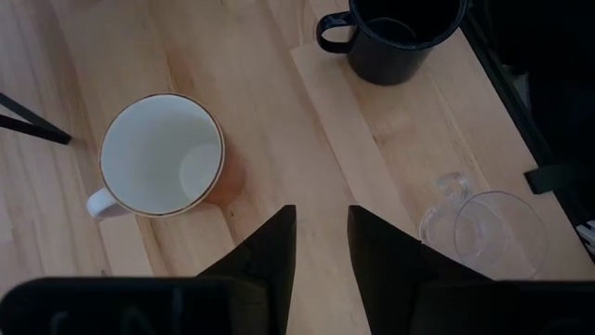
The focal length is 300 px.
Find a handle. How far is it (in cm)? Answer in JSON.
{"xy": [104, 207], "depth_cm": 23.2}
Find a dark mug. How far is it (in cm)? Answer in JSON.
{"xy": [400, 27], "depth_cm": 35.1}
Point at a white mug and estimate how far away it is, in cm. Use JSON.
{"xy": [162, 154], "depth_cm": 22.6}
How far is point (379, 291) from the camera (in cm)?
7.6
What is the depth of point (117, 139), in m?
0.223
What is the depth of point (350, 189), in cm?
32.5
